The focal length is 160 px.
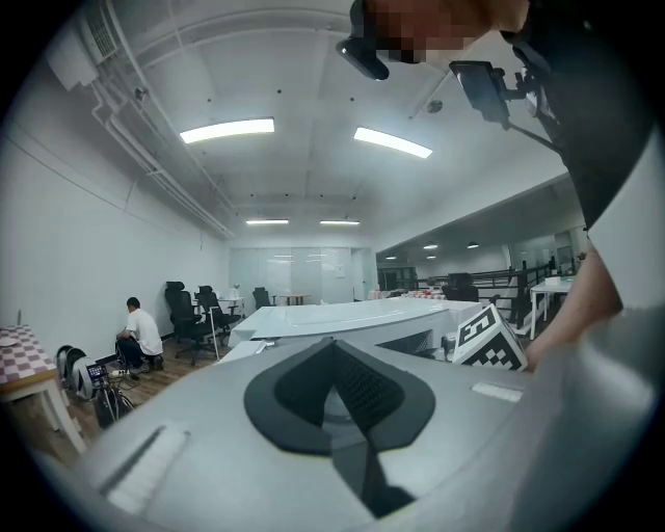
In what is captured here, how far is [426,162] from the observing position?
3.037m

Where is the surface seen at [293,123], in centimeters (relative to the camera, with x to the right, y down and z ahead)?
(-70.6, -253.0, 221.5)

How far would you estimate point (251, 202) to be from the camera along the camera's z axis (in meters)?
4.767

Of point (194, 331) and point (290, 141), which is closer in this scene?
point (194, 331)

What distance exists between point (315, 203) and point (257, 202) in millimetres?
1993

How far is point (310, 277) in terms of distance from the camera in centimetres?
576.9

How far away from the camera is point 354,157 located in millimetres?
3234

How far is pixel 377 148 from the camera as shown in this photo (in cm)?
291.1

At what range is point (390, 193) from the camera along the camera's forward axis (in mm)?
4716

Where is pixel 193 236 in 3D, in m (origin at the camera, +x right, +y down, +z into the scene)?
(-3.789, -0.746, 3.422)

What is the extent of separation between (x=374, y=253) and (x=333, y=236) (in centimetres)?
182.5

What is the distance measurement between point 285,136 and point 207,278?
14.488 feet

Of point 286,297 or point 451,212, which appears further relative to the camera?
point 286,297

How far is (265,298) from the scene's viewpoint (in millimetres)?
5104

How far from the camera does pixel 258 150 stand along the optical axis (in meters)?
2.755

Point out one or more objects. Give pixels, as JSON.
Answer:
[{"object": "seated person", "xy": [135, 335]}]

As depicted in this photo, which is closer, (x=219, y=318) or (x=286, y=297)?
(x=219, y=318)

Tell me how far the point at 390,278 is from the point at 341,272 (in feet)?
6.859
